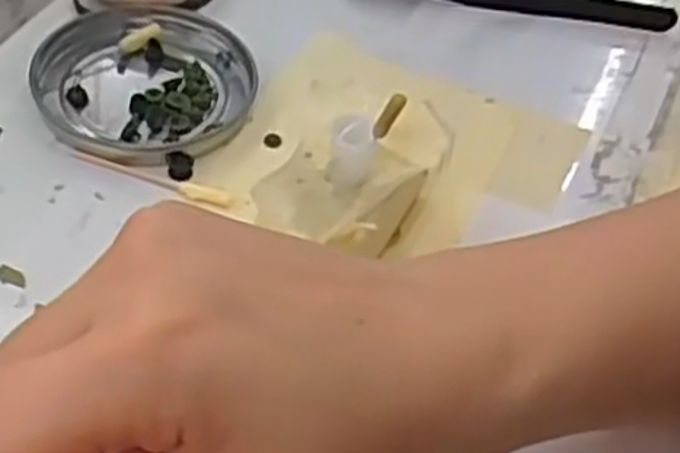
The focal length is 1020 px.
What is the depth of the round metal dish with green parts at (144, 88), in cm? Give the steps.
Edge pixels: (29, 86), (258, 86)
True span: about 8.3 cm
Apparent span = 258 - 29 = 229 px
Depth = focal length * true span / apparent span = 1020 * 8.3 / 229 = 37.0 cm
